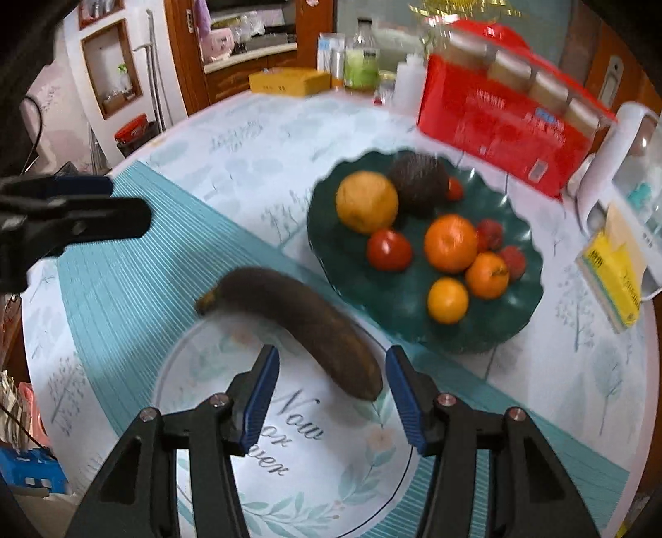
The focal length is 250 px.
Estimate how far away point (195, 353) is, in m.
0.172
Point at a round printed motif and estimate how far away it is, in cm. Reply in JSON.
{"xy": [286, 447], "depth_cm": 14.2}
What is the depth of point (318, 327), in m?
0.157
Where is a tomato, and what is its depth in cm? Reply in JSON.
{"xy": [389, 249], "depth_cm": 19.0}
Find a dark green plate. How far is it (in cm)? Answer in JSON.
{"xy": [521, 315], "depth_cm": 16.6}
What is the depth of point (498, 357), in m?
0.173
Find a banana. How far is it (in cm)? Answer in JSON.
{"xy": [290, 319], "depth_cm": 16.3}
